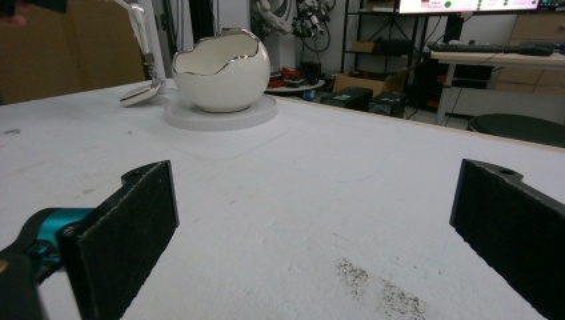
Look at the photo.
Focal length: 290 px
Subtracting the depth of point 172,304 from that of point 104,191 gives 98 mm.
Taking depth into account, point 284,106 and point 285,260 are 340 mm apart.
Seen from the camera, point 285,260 lies at a depth of 176 mm.
Point 275,75 sits 3078 mm from the camera.
The range from the camera to point 521,226 is 71 mm.
The range from the camera to point 284,106 is 481 mm.
In this image, the depth of point 316,150 is roughly 321 mm.
